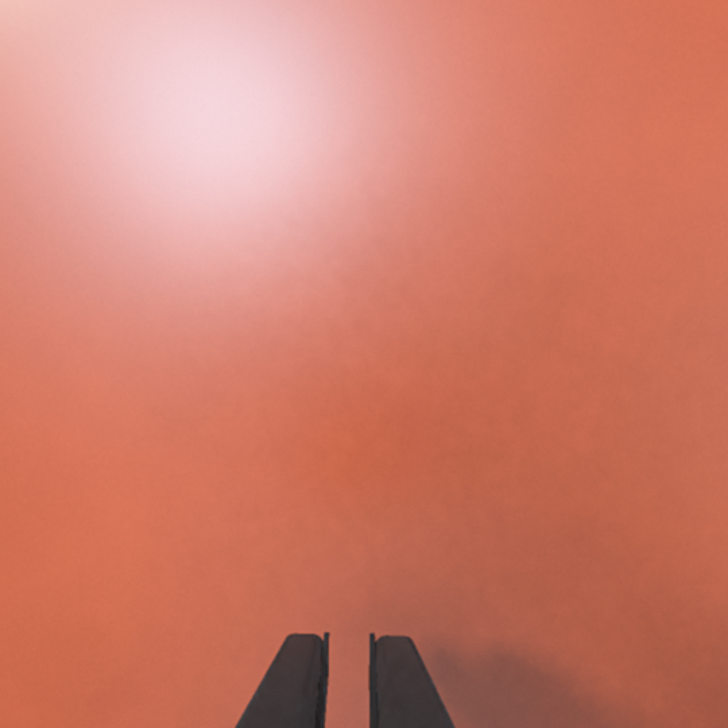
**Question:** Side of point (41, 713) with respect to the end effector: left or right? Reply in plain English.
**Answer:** Left, judging by the image.

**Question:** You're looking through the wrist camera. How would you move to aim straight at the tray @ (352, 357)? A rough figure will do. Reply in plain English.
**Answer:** Move 0 centimeters right and 4 centimeters up to align with the tray.

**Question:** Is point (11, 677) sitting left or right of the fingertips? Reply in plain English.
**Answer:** Looks like left.

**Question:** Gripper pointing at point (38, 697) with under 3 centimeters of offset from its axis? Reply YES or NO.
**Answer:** NO

